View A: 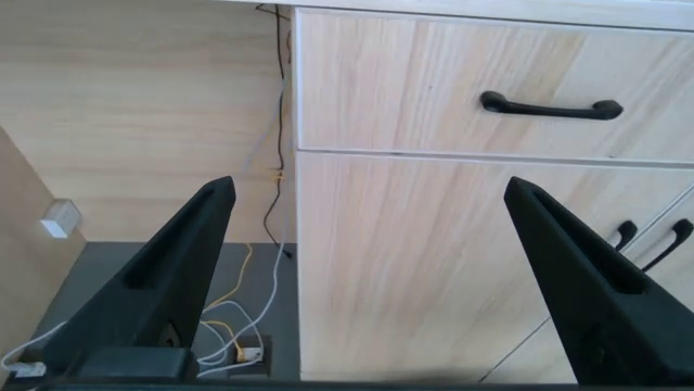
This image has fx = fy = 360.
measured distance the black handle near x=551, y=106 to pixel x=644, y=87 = 7 cm
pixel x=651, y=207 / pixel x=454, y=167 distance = 25 cm
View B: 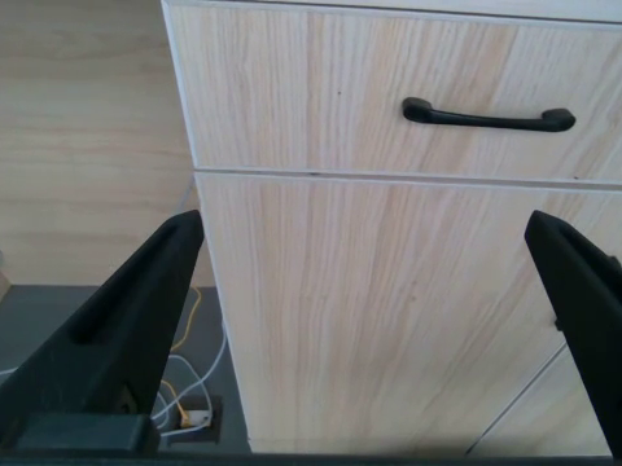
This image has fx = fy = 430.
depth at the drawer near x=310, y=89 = 30 cm
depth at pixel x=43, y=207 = 106 cm
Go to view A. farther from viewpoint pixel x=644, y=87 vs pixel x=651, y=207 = pixel x=651, y=207
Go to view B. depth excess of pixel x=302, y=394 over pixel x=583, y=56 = 35 cm
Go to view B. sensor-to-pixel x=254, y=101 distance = 31 cm
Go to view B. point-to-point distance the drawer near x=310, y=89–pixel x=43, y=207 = 98 cm
